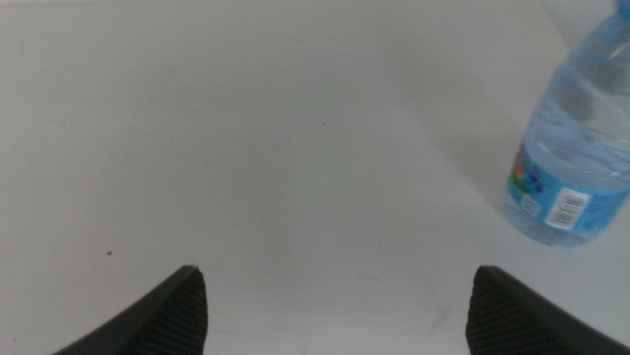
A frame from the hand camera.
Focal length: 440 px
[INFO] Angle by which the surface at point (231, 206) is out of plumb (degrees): 90
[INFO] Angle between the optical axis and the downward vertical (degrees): 41
